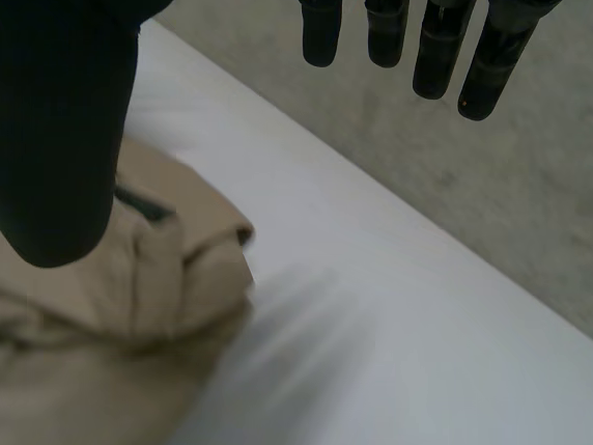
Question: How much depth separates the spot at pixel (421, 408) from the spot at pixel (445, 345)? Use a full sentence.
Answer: Relative to the spot at pixel (421, 408), the spot at pixel (445, 345) is further back by 8.0cm.

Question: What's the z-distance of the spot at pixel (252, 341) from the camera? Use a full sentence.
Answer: The distance from the camera to the spot at pixel (252, 341) comes out to 35.6cm.

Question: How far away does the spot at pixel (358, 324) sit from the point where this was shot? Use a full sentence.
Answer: Looking through the camera, the spot at pixel (358, 324) is about 42.4cm away.

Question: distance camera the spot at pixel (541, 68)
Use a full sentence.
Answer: The depth at the spot at pixel (541, 68) is 56.0cm.

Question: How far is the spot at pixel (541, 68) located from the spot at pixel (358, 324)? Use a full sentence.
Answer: The distance of the spot at pixel (541, 68) from the spot at pixel (358, 324) is about 45.0cm.

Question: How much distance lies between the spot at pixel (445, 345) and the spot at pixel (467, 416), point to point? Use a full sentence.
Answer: Taking depth into account, the spot at pixel (445, 345) and the spot at pixel (467, 416) are 8.2cm apart.

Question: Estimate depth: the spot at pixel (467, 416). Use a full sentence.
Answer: The spot at pixel (467, 416) appears at a camera distance of 38.5cm.

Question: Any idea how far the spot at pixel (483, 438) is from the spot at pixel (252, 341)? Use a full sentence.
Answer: The real-world distance between the spot at pixel (483, 438) and the spot at pixel (252, 341) is approximately 22.8cm.

